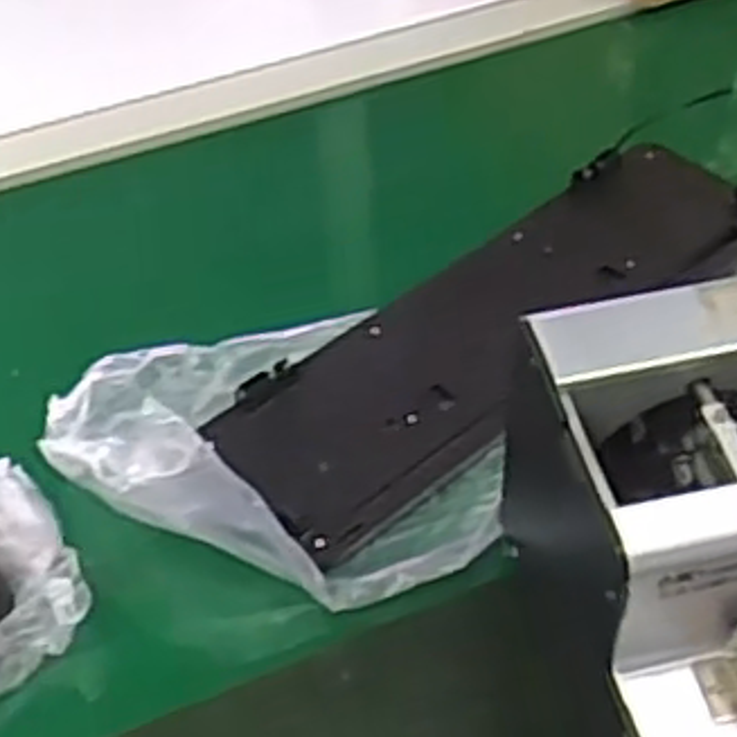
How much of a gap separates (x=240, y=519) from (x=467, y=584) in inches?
4.27

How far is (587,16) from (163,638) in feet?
1.797

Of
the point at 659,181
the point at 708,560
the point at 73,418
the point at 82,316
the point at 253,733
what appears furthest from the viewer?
the point at 82,316

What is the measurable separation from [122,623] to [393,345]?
0.200m

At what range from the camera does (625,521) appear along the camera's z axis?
16.91 inches

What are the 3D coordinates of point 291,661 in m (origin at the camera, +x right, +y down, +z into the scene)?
(-0.034, 0.129, 0.556)

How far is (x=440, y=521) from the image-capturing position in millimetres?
609

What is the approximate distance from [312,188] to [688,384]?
3.099 feet

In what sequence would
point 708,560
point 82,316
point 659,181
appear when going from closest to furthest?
point 708,560, point 659,181, point 82,316

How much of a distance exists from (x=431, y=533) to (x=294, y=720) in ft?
0.390

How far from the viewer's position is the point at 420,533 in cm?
60.6

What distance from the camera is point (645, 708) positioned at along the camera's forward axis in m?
0.453

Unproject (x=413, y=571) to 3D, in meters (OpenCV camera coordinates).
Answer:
(0.021, 0.093, 0.580)

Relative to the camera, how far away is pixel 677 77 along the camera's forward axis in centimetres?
95.9

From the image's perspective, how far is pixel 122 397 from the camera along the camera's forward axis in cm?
61.1

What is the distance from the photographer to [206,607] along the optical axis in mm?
651

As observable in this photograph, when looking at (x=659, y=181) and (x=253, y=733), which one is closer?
(x=253, y=733)

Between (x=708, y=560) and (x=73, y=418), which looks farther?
(x=73, y=418)

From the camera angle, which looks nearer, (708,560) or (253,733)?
(708,560)

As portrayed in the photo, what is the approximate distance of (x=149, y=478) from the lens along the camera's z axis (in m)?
0.563

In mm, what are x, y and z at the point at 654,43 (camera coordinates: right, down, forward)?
(210, -237, 951)

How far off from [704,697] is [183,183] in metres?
1.082

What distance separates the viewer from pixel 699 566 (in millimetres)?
431
